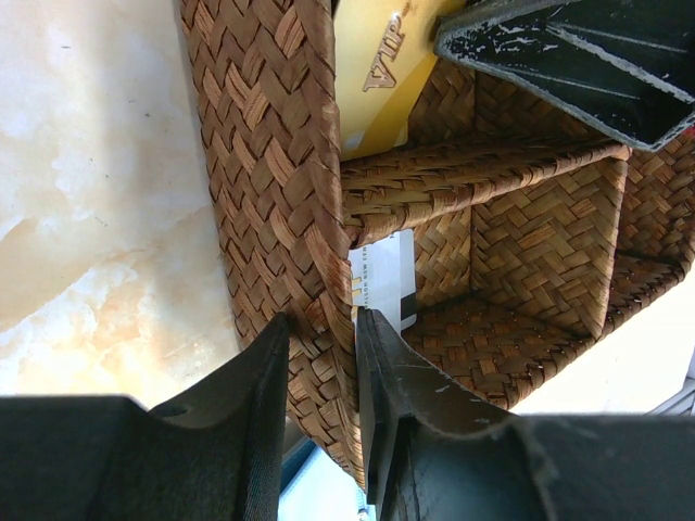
ok so the spot at <27, 327> and the spot at <563, 216>, which one is further away from the camera in this shot
A: the spot at <27, 327>
B: the spot at <563, 216>
=> B: the spot at <563, 216>
I'd like the distance from the camera to the spot at <389, 257>.
A: 10.0 centimetres
B: 21.9 centimetres
=> B: 21.9 centimetres
From where this photo was taken, how far away is the spot at <32, 25>?
A: 12.7 centimetres
B: 6.7 centimetres
=> A: 12.7 centimetres
Estimate the camera's range to the spot at <364, 313>.
A: 20.8 centimetres
B: 31.2 centimetres
C: 13.9 centimetres
=> C: 13.9 centimetres
What is the distance between the camera and the spot at <229, 176>?
A: 7.0 centimetres
B: 14.8 centimetres
=> B: 14.8 centimetres
